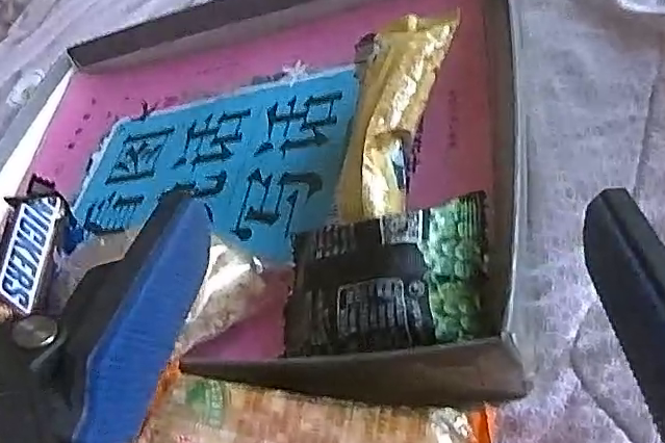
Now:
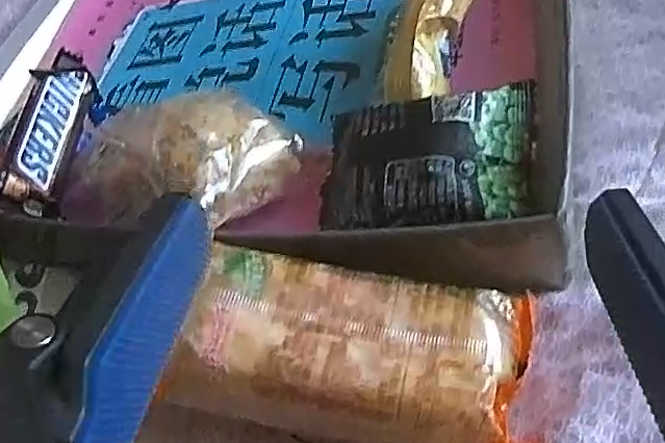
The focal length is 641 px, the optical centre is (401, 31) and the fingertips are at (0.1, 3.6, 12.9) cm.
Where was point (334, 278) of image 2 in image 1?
[290, 405]
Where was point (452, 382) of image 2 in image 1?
out of view
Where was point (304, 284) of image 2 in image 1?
[262, 411]
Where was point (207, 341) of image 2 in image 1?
out of view
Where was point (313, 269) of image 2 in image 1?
[270, 396]
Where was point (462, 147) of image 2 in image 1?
[411, 268]
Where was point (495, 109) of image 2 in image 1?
[444, 226]
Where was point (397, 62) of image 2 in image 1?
[349, 180]
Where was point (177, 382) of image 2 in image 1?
out of view
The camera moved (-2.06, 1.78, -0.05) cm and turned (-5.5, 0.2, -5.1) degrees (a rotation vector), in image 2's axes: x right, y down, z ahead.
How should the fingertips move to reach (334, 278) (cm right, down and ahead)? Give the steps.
In image 1: (290, 405)
Lens distortion: too large to triangulate
Depth ≈ 15.7 cm
Right of the camera ≈ -1.7 cm
Down from the camera ≈ 6.4 cm
From the fingertips = (right, down, depth) - fingertips = (-1.7, 6.4, 15.7) - (0.1, 3.6, 12.9) = (-1.8, 2.8, 2.8) cm
If I closed now, would that point be between the fingertips? no
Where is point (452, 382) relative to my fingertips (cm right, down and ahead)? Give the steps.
In image 1: out of view, so can't triangulate
Depth ≈ 13.3 cm
Right of the camera ≈ 1.2 cm
Down from the camera ≈ 8.2 cm
From the fingertips = (right, down, depth) - fingertips = (1.2, 8.2, 13.3) - (0.1, 3.6, 12.9) = (1.1, 4.6, 0.4) cm
If I closed now, would that point be between the fingertips? no
